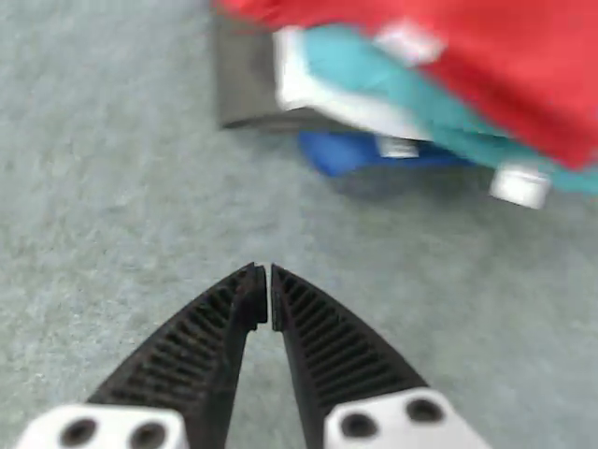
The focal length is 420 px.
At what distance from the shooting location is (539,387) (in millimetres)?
246

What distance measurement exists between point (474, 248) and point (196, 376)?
0.639ft

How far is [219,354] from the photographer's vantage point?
93mm

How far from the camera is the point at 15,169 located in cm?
20.2

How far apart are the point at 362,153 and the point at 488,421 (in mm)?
170

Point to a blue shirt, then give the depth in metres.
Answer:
[364,152], 0.197 metres

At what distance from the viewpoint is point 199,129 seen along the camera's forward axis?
215 millimetres

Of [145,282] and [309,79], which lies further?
[145,282]

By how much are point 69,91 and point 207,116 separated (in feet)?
0.216

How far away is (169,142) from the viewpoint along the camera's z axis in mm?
213

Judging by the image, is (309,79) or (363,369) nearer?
(363,369)

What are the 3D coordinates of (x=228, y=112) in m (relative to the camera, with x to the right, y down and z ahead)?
(-0.032, -0.052, 0.207)

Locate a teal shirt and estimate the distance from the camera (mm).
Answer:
[392, 79], 163 mm

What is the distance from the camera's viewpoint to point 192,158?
0.214 meters

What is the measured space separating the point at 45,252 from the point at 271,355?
0.121 m

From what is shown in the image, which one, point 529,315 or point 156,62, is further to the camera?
point 529,315

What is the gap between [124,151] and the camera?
20.9 centimetres

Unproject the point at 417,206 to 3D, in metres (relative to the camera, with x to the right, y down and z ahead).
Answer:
(0.068, -0.007, 0.234)

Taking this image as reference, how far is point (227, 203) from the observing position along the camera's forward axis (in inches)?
8.55
